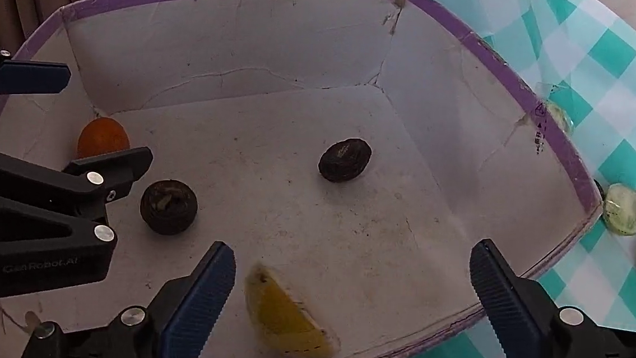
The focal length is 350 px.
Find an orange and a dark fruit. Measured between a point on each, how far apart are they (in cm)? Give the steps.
Orange: at (103, 134), depth ≈ 20.5 cm
Dark fruit: at (343, 161), depth ≈ 25.2 cm
Gap in the image plane ≈ 17.7 cm
Depth gap = 25.2 − 20.5 = 4.7 cm
Total distance = √(gap in the image plane² + depth gap²) = √(17.7² + 4.7²) = 18.3 cm
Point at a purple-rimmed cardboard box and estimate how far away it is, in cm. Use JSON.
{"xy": [237, 78], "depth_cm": 29.5}
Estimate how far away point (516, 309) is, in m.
0.07
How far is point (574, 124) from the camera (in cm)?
36.4
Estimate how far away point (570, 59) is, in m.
0.39
